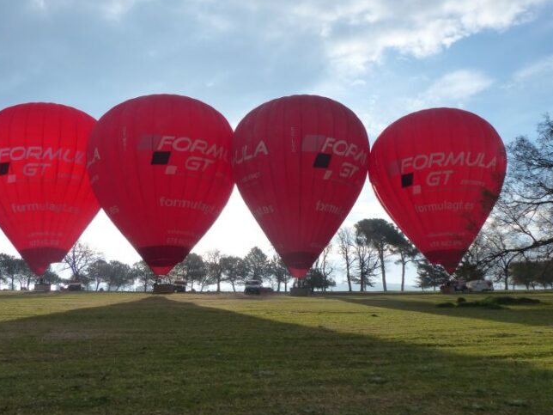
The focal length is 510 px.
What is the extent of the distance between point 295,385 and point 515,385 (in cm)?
317

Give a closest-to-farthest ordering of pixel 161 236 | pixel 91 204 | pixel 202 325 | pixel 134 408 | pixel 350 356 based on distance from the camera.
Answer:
pixel 134 408 < pixel 350 356 < pixel 202 325 < pixel 161 236 < pixel 91 204

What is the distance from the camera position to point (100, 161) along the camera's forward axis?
97.4 ft

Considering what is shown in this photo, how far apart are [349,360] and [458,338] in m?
4.23

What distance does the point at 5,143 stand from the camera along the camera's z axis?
1263 inches

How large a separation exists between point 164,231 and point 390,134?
1494 centimetres

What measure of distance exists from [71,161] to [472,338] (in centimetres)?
2793

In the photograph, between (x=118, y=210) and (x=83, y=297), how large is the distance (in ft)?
29.3

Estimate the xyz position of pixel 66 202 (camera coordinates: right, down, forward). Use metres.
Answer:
(-13.82, -0.34, 33.11)

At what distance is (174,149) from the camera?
93.8 feet

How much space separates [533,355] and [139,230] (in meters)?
23.2

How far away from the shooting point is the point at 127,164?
93.8 feet

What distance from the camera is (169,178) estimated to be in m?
28.5

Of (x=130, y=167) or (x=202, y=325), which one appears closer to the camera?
(x=202, y=325)

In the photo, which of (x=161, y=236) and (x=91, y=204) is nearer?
(x=161, y=236)

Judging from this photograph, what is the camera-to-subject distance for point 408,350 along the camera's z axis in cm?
1054

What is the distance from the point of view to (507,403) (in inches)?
257

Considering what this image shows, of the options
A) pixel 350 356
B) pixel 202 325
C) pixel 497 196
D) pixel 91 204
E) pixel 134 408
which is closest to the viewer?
pixel 134 408

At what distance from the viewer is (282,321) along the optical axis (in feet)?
53.9

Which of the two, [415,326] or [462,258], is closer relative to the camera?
[415,326]

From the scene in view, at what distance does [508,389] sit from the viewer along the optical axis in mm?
7263

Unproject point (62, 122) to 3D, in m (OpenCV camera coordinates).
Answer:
(-14.15, -5.62, 33.21)

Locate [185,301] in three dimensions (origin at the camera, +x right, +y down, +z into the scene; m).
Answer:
(-5.34, 5.45, 29.63)
